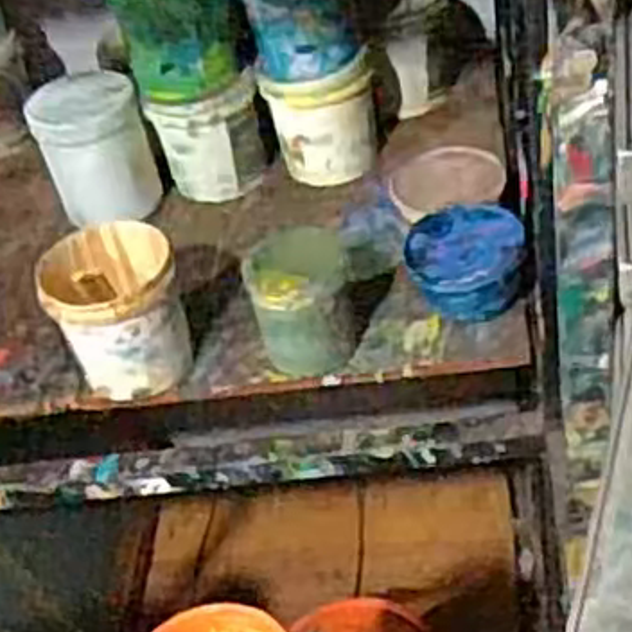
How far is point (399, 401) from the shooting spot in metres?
1.053

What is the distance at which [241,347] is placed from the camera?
1.126 metres

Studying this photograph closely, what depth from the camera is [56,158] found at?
49.24 inches

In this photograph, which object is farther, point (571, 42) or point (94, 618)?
point (94, 618)

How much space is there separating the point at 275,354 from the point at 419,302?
0.531ft

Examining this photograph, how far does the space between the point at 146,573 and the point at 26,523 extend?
0.293 metres

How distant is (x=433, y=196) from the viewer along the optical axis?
3.749ft

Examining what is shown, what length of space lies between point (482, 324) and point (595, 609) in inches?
23.53

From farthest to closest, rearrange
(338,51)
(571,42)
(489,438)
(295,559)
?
(295,559) > (338,51) > (489,438) > (571,42)

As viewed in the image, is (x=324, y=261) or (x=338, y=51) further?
(x=338, y=51)

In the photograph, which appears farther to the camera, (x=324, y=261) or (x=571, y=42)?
(x=324, y=261)

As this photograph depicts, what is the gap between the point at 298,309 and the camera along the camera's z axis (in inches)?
40.57

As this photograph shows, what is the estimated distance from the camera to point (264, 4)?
116.7 cm

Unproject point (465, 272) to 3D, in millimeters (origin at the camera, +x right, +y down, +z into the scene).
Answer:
(136, -39, 1063)

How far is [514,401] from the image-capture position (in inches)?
40.36

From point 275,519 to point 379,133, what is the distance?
2.114 feet

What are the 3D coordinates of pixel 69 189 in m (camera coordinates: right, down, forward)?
(-0.258, -0.131, 1.258)

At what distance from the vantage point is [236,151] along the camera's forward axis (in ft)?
4.269

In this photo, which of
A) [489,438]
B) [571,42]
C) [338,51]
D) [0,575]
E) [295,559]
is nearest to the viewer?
[571,42]

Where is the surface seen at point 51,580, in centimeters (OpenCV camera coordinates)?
(-34.9, 34.9, 152.1)

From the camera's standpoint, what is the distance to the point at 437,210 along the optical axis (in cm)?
112.1

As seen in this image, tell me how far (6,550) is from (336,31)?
76.2cm

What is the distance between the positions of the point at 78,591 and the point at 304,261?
732mm
